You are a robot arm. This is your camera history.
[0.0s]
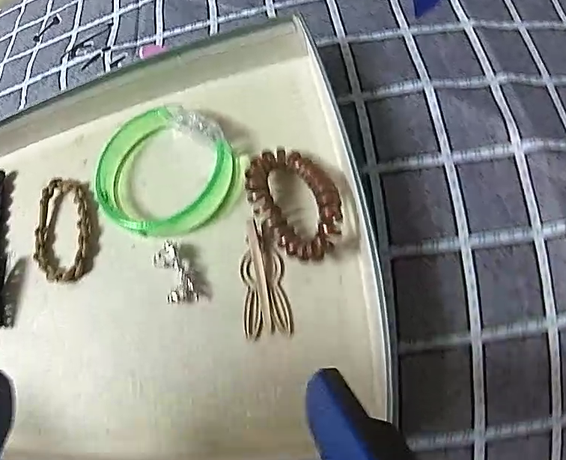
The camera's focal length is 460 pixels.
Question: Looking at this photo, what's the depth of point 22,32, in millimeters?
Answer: 342

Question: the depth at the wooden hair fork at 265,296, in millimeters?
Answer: 210

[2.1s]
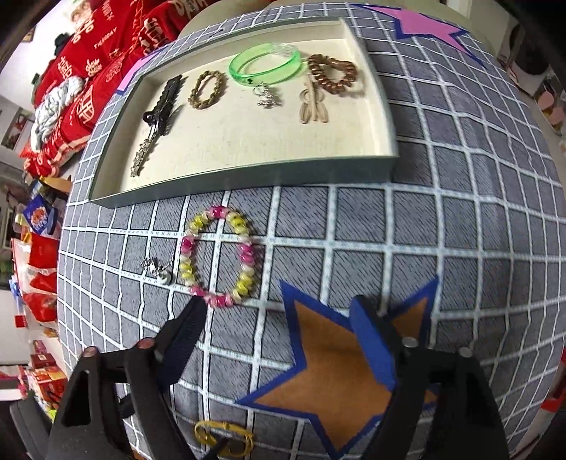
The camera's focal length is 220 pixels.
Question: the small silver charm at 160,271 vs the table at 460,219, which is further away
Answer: small silver charm

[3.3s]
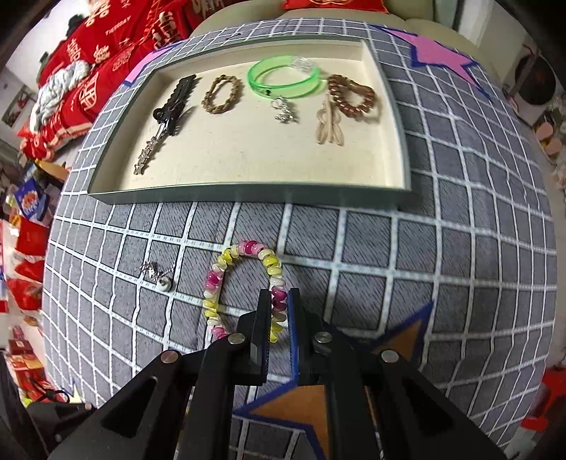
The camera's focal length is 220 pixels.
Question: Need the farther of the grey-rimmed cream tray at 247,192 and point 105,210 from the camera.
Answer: point 105,210

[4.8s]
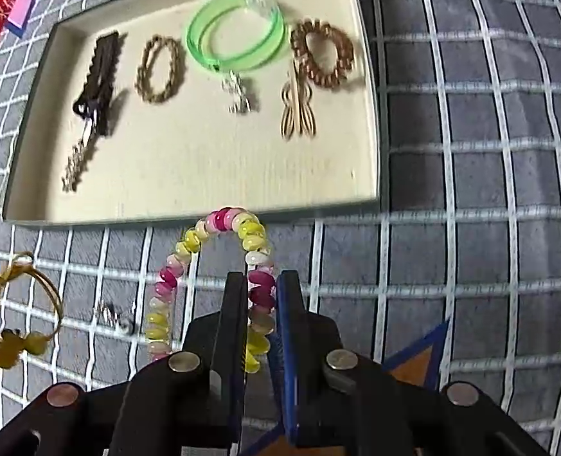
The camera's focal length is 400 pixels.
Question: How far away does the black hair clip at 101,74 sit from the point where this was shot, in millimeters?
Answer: 303

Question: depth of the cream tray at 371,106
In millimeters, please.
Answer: 224

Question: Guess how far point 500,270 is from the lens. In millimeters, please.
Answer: 201

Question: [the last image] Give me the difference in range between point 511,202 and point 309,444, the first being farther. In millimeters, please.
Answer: 138

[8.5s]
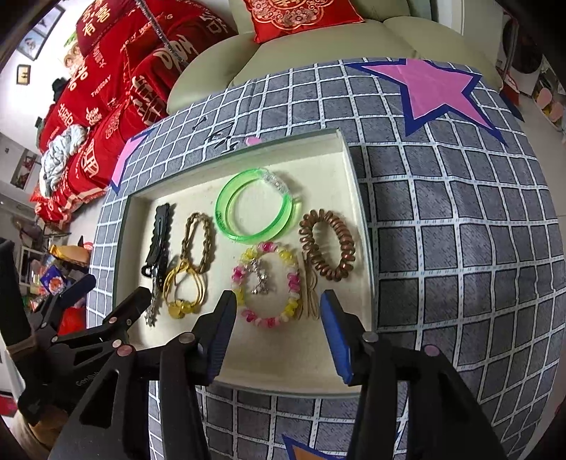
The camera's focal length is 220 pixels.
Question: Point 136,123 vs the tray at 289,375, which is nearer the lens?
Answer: tray at 289,375

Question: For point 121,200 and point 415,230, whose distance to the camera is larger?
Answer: point 121,200

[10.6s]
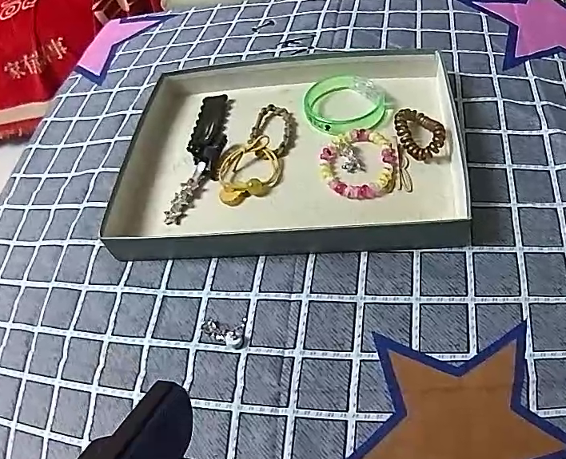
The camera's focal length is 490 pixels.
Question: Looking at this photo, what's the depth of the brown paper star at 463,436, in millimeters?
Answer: 273

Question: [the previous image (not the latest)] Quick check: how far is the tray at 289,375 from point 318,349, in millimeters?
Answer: 34

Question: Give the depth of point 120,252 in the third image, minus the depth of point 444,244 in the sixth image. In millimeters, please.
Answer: -173

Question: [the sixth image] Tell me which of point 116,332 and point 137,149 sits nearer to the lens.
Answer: point 116,332

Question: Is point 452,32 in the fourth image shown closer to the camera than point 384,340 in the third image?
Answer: No

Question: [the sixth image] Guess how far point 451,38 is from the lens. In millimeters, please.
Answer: 501

